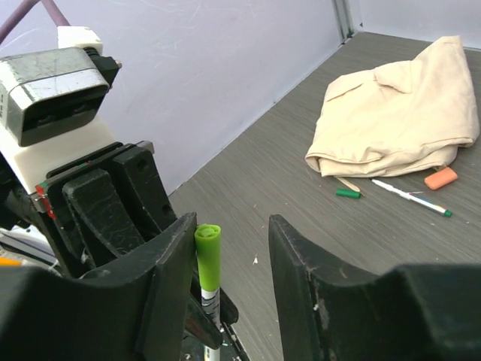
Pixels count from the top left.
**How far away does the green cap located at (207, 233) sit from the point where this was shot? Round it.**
about 0.14 m

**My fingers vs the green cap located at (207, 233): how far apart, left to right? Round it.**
left by 0.01 m

